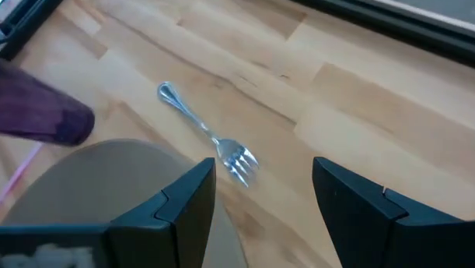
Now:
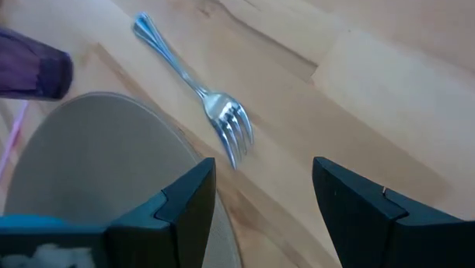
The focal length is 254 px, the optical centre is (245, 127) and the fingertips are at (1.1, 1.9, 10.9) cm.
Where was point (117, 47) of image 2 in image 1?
[140, 105]
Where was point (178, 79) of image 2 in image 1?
[195, 130]
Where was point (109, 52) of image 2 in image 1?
[132, 109]
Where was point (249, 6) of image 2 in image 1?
[250, 85]
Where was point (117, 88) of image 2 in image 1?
[139, 136]
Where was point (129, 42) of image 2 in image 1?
[152, 102]
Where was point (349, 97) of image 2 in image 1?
[319, 144]
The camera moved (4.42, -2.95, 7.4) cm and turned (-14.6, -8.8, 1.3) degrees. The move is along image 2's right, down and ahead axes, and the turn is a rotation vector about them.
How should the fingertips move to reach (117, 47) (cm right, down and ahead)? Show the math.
Match in image 1: (140, 105)
Lens distortion: small
Corrected for the turn = (140, 105) rotated by (14.6, 8.8, -1.3) degrees = (178, 42)
Shift in x = 178 - 117 = 61 px
Pixels from centre = 178 - 245 = -67 px
Depth = (focal length * move right - pixels from centre * move ahead) / shift = (254 * 4.42 - (-67) * 7.4) / 61 = (1122.68 - (-495.8)) / 61 = 1618.48 / 61 = 26.5 cm
Right of the camera = (x - centre x) * depth / focal length = (117 - 245) * 26.5 / 254 = -13.4 cm
Down from the camera = (y - centre y) * depth / focal length = (47 - 127) * 26.5 / 254 = -8.3 cm
Offset = (right, down, depth) - fingertips = (-13.4, -8.3, 26.5) - (1.1, 1.9, 10.9) = (-14.5, -10.2, 15.6) cm
Would closing now pinch that exact spot? no
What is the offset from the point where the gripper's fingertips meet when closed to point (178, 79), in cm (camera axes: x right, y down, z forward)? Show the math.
Match in image 1: (195, 130)
Lens distortion: small
Corrected for the turn = (195, 130) rotated by (14.6, 8.8, -1.3) degrees = (233, 65)
Shift in x = 233 - 178 = 55 px
Pixels from centre = 233 - 245 = -12 px
Depth = (focal length * move right - pixels from centre * move ahead) / shift = (254 * 4.42 - (-12) * 7.4) / 55 = (1122.68 - (-88.8)) / 55 = 1211.48 / 55 = 22.0 cm
Right of the camera = (x - centre x) * depth / focal length = (178 - 245) * 22.0 / 254 = -5.8 cm
Down from the camera = (y - centre y) * depth / focal length = (79 - 127) * 22.0 / 254 = -4.2 cm
Offset = (right, down, depth) - fingertips = (-5.8, -4.2, 22.0) - (1.1, 1.9, 10.9) = (-6.9, -6.1, 11.1) cm
Would closing now pinch that exact spot? no
